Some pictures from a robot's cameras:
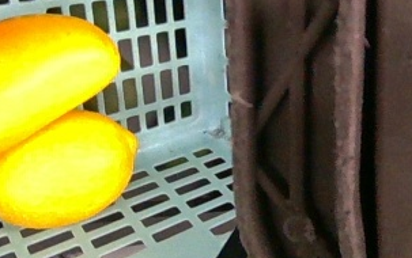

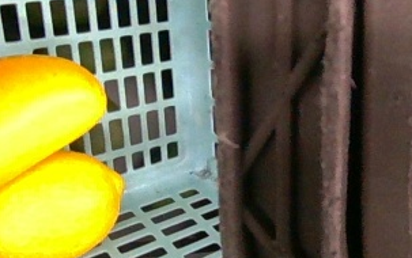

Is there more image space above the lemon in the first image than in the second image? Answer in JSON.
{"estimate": "no"}

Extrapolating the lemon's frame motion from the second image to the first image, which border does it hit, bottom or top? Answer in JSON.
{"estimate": "top"}

